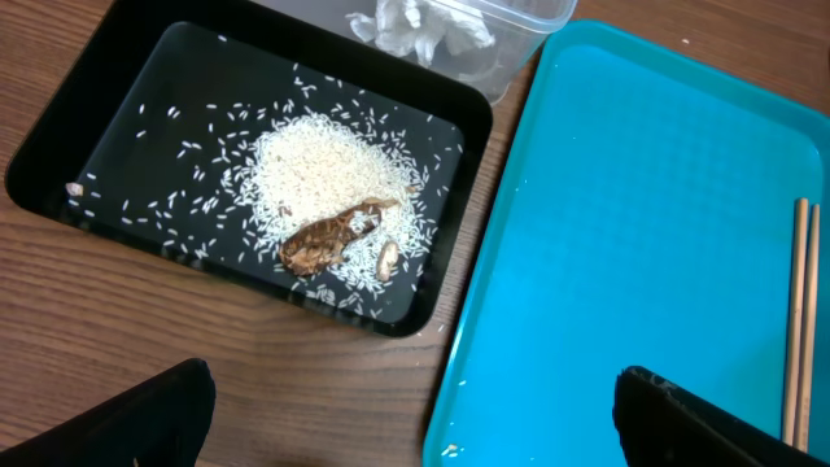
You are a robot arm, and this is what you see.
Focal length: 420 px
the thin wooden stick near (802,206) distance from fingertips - 17.5 inches.
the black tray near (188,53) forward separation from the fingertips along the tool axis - 10.7 inches.
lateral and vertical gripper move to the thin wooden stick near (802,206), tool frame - 13.5 inches to the right; 2.7 inches down.
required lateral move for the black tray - Left.
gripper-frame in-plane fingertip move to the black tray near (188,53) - 6.8 inches to the left; 2.2 inches up.
